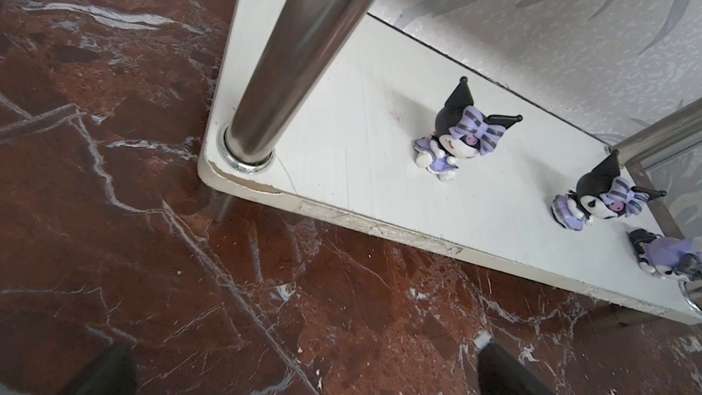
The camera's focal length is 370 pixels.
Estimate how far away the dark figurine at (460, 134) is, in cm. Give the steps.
True size ≈ 3.8 cm
Edge pixels: (436, 116), (486, 153)
Size in pixels = √((486 − 436)² + (153 − 116)²) = 62 px
Depth = focal length × true size / size in pixels = 370 × 3.8 / 62 = 22.7 cm
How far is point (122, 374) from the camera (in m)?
0.089
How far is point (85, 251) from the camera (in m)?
0.192
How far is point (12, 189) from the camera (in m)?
0.191
